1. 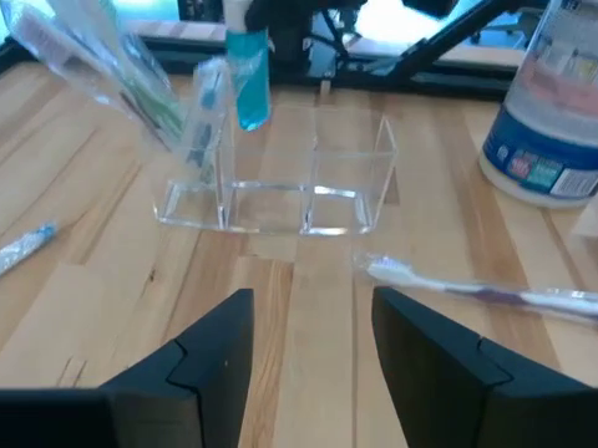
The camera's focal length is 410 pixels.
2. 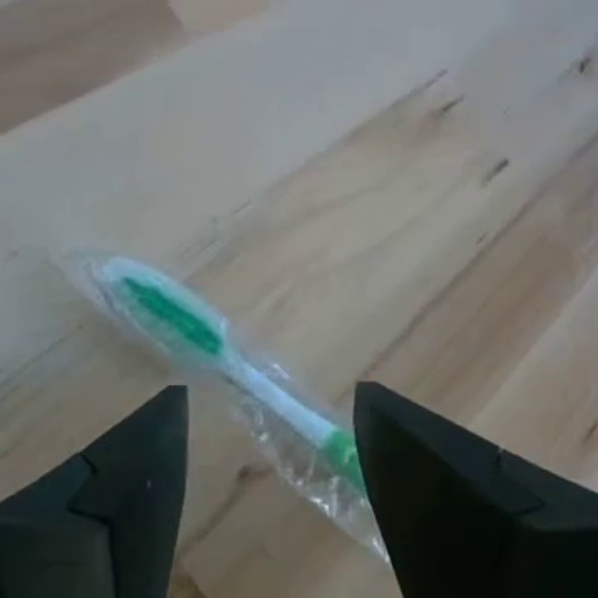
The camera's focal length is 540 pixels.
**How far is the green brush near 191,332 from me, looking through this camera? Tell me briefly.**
Looks like 5 inches.

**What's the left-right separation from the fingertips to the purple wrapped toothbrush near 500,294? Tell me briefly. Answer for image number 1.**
Best guess: 6 inches to the right.

